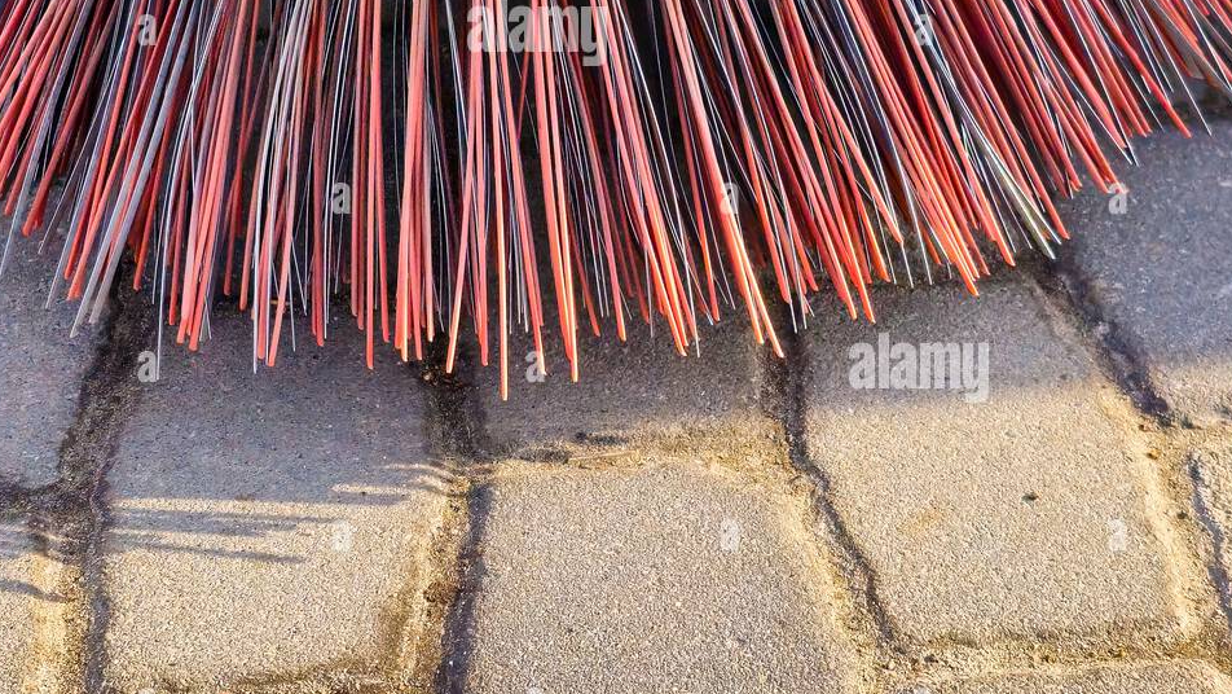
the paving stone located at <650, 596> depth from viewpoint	1.2 meters
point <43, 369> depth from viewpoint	1.4 meters
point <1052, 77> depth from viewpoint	1.4 meters
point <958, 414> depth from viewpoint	1.3 meters
